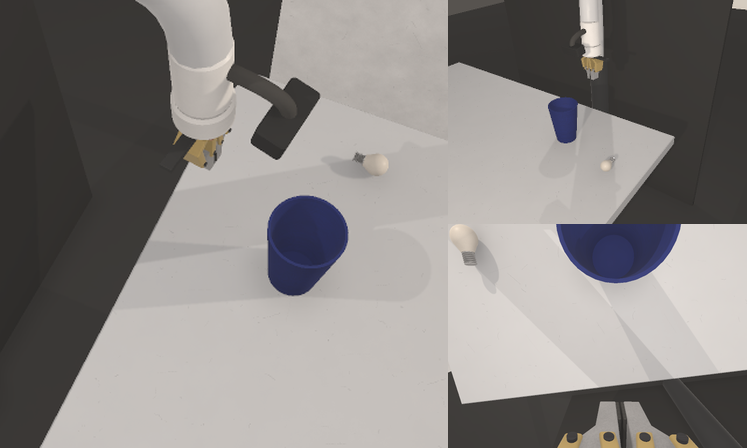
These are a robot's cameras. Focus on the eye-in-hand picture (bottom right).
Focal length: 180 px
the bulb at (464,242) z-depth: 212 millimetres
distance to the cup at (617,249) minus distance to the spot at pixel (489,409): -781 millimetres
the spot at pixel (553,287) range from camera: 239 millimetres
